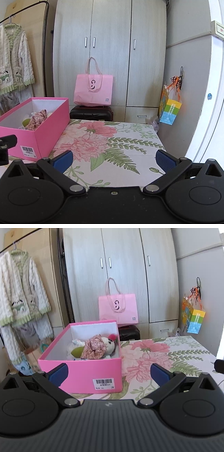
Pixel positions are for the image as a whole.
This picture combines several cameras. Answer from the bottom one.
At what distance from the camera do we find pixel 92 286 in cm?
104.0

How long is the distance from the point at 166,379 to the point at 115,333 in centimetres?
44.8

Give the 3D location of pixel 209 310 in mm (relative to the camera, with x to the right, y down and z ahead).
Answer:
(687, -195, 691)

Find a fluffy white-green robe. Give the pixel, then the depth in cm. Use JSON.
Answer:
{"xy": [18, 297], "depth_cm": 75.5}

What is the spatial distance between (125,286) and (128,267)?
0.18 metres

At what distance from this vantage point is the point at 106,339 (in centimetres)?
44.7

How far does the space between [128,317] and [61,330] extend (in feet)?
2.41

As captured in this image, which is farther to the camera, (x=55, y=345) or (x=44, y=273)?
(x=44, y=273)

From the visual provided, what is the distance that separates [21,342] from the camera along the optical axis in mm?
1320

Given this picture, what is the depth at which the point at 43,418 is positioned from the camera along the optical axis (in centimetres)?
4.5

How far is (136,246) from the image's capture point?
35.72 inches

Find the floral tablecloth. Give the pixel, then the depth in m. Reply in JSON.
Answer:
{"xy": [166, 355], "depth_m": 0.443}

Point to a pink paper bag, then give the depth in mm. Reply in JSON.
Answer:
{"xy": [117, 309], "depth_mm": 1024}

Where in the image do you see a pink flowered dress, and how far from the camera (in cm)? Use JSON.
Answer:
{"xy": [98, 347], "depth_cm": 38.5}

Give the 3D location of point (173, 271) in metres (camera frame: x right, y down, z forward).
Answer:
(0.601, -0.650, 1.012)

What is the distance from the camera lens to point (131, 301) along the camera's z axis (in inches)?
40.01

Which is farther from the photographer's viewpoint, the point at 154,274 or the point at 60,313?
the point at 60,313

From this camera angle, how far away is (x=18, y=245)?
0.84 m

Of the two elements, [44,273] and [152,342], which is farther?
[44,273]

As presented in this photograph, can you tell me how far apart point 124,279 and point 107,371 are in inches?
38.14

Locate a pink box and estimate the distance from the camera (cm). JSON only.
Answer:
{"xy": [82, 374], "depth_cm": 28.5}

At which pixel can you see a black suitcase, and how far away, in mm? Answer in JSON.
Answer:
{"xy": [129, 332], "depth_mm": 1019}

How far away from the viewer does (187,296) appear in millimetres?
901
